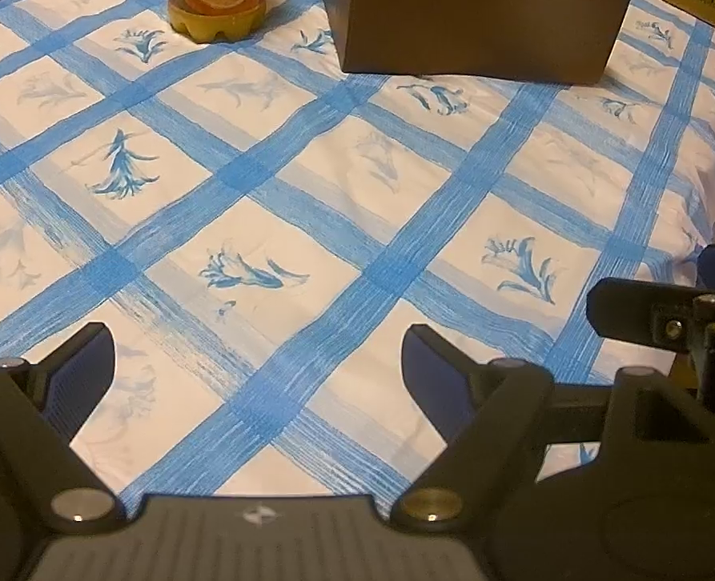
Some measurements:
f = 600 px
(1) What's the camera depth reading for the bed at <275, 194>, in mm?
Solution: 362 mm
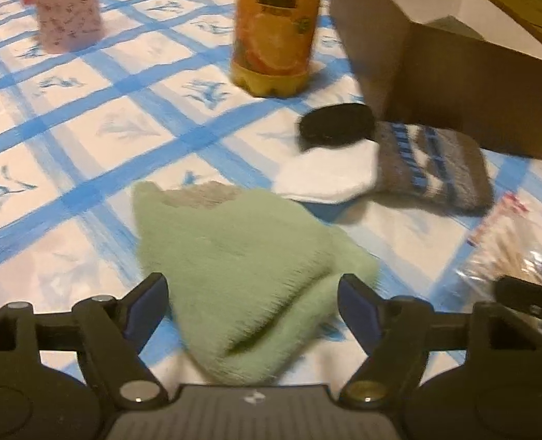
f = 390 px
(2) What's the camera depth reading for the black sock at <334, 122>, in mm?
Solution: 316 mm
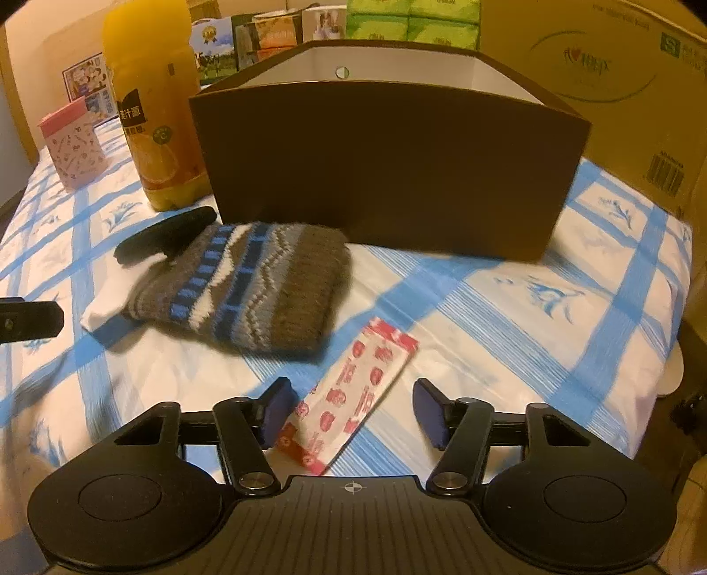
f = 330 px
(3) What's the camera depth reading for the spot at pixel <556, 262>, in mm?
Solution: 227 mm
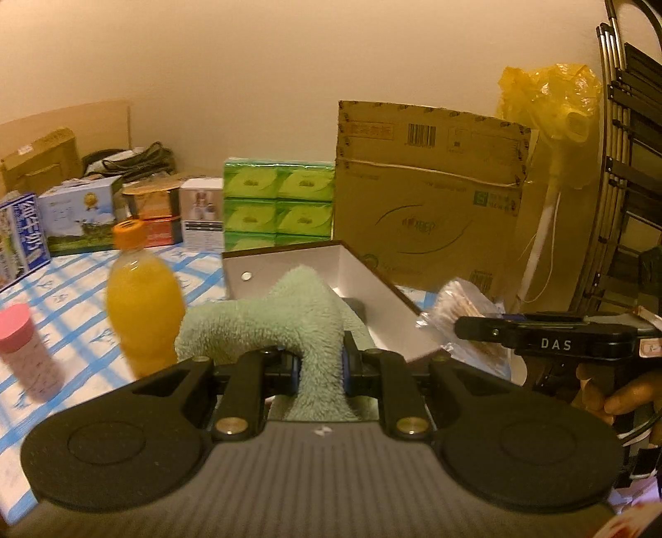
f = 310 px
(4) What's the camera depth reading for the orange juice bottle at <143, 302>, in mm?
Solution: 249 mm
